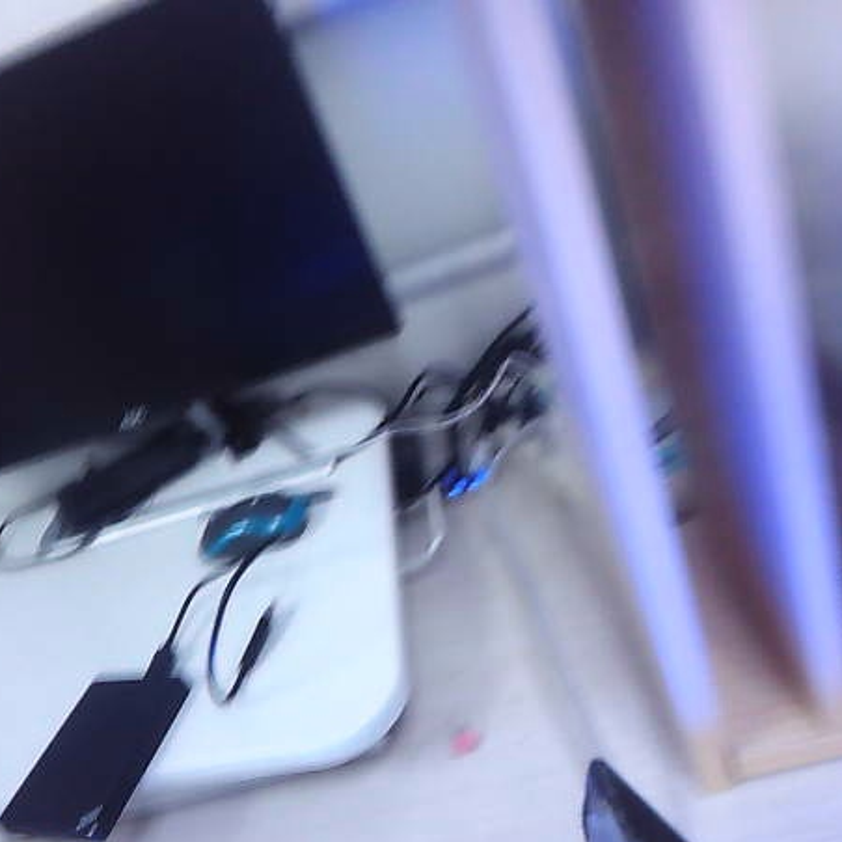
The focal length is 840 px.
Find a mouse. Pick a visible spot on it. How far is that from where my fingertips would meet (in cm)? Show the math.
Where the fingertips would meet: at (261, 774), depth ≈ 9.6 cm
Mouse: at (258, 520), depth ≈ 67.5 cm
Ahead = object depth − fingertip depth = 67.5 − 9.6 = 57.9 cm
Right of the fingertips ≈ -5.7 cm
Down from the fingertips ≈ 2.4 cm
Distance = √(ahead² + right² + down²) = √(57.9² + (-5.7)² + 2.4²) = 58.2 cm
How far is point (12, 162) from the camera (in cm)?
71.5
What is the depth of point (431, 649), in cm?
59.7
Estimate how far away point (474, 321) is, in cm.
86.9
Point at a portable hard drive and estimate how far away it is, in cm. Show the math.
Pixel: (75, 792)
Edges: (47, 835), (155, 674)
Apparent size = √((155 − 47)² + (835 − 674)²) = 194 px
Real size ≈ 11.8 cm
Depth = focal length × real size ÷ apparent size = 840 × 11.8 ÷ 194 = 51.1 cm
